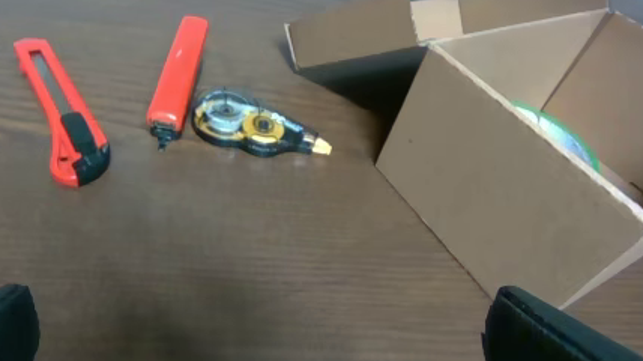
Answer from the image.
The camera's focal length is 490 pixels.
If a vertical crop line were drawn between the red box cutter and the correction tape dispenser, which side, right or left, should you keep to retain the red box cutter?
left
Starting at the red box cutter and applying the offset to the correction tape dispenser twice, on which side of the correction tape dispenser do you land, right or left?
right
